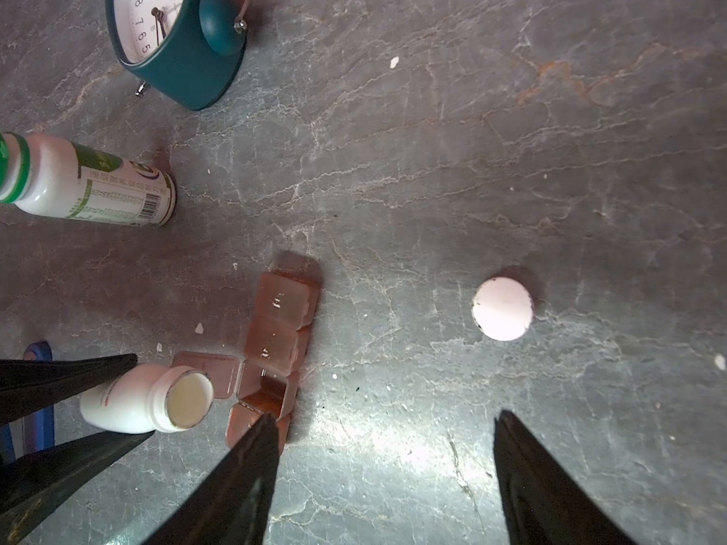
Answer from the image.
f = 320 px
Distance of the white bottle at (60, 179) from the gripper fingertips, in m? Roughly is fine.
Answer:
0.25
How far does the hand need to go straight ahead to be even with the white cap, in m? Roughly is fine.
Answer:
0.08
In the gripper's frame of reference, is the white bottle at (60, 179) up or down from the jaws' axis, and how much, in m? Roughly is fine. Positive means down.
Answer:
-0.03
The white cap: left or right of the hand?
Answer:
right
